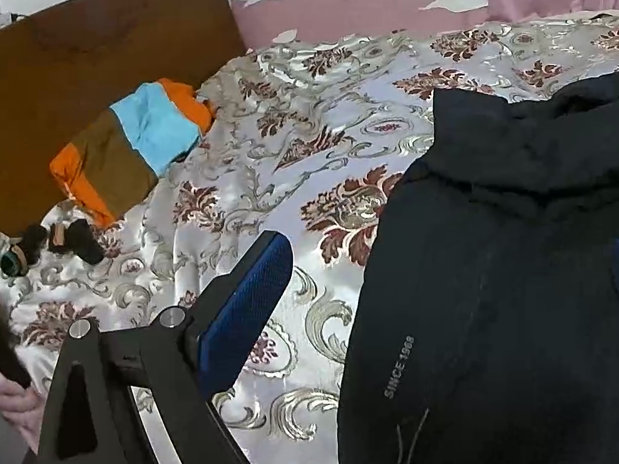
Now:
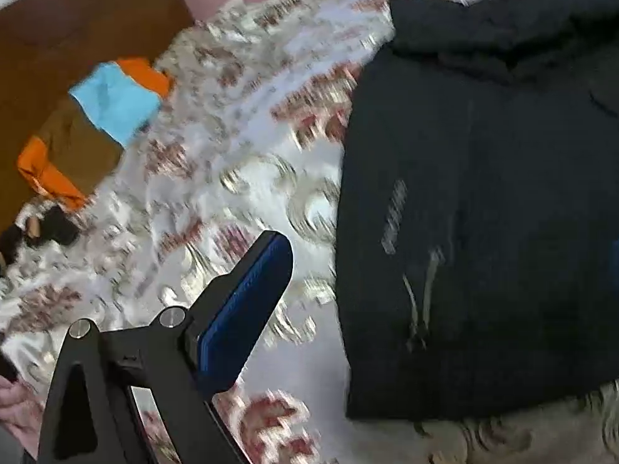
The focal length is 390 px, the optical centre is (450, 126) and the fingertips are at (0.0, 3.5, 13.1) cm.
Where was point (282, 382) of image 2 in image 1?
out of view
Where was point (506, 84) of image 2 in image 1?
[532, 224]
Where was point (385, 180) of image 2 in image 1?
[396, 325]
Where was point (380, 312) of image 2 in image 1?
[372, 445]
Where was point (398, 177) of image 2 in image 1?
[408, 332]
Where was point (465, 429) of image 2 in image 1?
out of view
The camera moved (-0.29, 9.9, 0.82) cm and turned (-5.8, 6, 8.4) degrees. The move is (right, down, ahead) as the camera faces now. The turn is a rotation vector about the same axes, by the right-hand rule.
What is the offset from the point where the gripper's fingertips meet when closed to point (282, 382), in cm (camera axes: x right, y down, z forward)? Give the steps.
Same point in image 1: out of view, so can't triangulate
Depth ~ 19.3 cm
Right of the camera ~ -10.9 cm
Down from the camera ~ 16.5 cm
From the fingertips = (right, down, depth) - fingertips = (-10.9, 16.5, 19.3) - (0.0, 3.5, 13.1) = (-10.9, 13.0, 6.2) cm
Between the fingers? no
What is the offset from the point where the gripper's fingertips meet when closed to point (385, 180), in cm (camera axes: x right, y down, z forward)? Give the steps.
Same point in image 1: (396, 325)
Lens distortion: too large to triangulate
Depth ~ 27.4 cm
Right of the camera ~ -4.7 cm
Down from the camera ~ 3.9 cm
From the fingertips = (right, down, depth) - fingertips = (-4.7, 3.9, 27.4) - (0.0, 3.5, 13.1) = (-4.7, 0.4, 14.3) cm
Between the fingers? no
